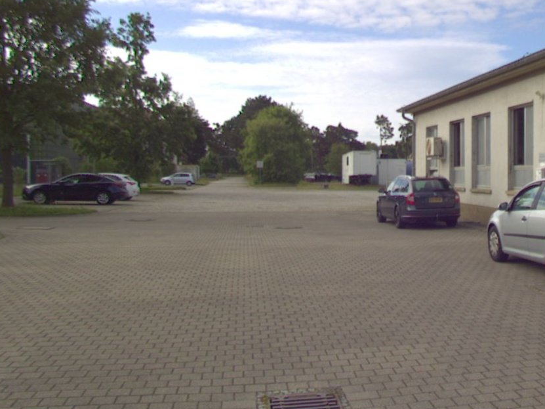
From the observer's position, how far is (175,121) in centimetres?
5306

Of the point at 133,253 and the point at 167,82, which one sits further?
the point at 167,82

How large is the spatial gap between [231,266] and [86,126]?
15339mm

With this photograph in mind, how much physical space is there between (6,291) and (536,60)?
36.9 ft

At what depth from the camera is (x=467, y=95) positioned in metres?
19.8

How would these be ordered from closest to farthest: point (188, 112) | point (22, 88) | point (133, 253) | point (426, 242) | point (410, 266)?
point (410, 266) → point (133, 253) → point (426, 242) → point (22, 88) → point (188, 112)

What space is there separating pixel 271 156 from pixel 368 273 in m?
70.6

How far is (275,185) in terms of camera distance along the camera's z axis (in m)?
80.3

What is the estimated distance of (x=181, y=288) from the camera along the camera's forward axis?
936 cm

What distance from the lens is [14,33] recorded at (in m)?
27.9

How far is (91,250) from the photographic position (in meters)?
14.2

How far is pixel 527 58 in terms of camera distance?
1418cm

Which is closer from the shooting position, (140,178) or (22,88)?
(22,88)

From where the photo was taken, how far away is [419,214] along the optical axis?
17.3 metres

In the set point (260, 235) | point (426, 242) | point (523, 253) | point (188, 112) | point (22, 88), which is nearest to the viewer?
point (523, 253)

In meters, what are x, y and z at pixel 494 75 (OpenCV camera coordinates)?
(5.79, -3.28, 16.30)

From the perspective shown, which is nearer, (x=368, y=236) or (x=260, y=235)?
(x=368, y=236)

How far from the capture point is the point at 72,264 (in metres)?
11.9

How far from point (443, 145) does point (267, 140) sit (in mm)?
58418

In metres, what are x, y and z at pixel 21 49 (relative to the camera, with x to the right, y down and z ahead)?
(-8.19, -5.05, 23.36)

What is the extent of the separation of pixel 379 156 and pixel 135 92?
3226cm

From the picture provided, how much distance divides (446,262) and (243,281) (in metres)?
3.82

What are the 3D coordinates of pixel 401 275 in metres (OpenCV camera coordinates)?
(2.03, 1.08, 10.12)
